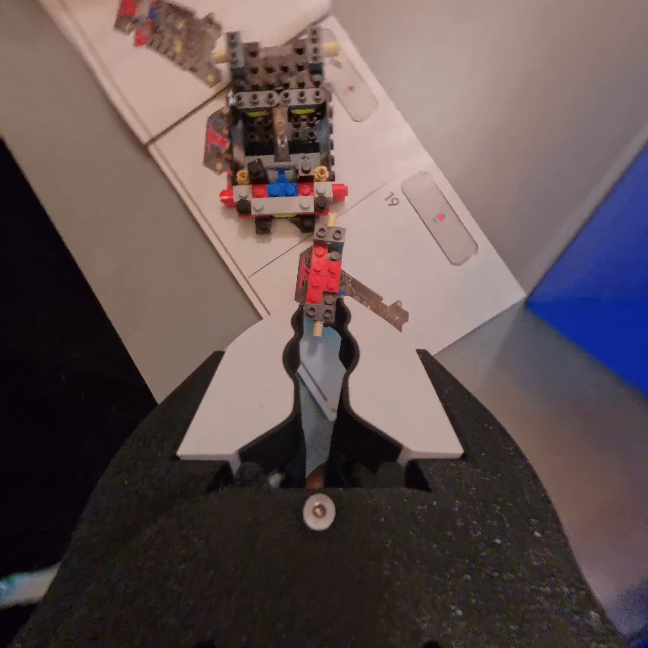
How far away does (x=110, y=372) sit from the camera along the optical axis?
190 mm

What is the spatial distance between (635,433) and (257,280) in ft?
0.741

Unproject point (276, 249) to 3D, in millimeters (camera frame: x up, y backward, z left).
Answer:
(42, -153, 27)

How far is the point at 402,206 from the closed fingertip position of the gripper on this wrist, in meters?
0.072

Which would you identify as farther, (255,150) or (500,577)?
(255,150)

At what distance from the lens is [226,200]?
144 millimetres

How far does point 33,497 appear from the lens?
0.190 metres

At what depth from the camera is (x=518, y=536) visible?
49 millimetres

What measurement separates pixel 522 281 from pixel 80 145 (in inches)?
10.41

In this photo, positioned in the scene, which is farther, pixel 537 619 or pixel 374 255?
pixel 374 255

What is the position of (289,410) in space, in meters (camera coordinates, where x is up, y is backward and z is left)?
(-0.023, -0.073, 0.009)

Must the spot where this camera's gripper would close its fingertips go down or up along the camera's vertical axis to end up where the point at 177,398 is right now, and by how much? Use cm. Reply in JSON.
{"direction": "down", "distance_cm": 3.1}

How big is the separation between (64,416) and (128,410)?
0.120ft

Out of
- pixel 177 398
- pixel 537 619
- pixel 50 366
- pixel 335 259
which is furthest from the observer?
pixel 50 366

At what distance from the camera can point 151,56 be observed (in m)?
0.151

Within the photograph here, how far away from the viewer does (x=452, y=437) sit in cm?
6.6

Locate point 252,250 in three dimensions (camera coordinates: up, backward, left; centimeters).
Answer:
(4.1, -15.4, 4.0)

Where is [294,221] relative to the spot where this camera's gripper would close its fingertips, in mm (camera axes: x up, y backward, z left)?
(47, -8, 15)

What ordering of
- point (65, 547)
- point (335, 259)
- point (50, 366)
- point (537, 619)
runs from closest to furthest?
1. point (537, 619)
2. point (335, 259)
3. point (50, 366)
4. point (65, 547)

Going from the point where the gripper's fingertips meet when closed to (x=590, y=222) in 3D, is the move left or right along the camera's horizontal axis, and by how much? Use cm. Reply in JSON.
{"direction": "right", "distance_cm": 14.4}

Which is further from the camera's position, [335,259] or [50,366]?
[50,366]

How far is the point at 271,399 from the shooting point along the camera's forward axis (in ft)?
0.251

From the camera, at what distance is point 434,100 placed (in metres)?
0.152

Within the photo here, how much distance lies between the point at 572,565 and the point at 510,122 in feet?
0.638

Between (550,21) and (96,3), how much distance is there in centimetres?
25.5

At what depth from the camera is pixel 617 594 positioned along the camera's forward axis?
0.494 feet
